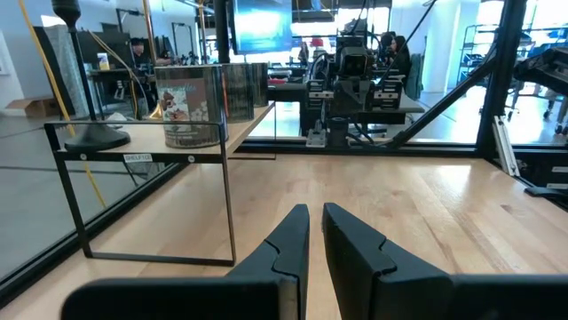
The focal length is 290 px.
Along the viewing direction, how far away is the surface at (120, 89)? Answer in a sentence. It's about 4.10 metres away.
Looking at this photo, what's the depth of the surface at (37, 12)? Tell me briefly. Close to 4.33 metres.
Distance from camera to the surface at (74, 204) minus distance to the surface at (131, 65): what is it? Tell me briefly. Roughly -3.77 metres.
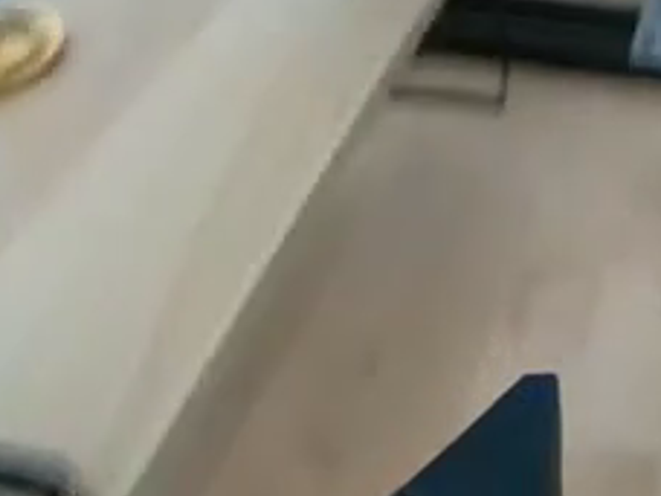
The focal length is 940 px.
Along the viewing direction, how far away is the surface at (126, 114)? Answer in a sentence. It's about 0.39 metres away.
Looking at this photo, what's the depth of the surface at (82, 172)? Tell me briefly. Close to 0.37 metres.
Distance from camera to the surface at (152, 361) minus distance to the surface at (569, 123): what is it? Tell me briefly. Roughly -0.29 metres.
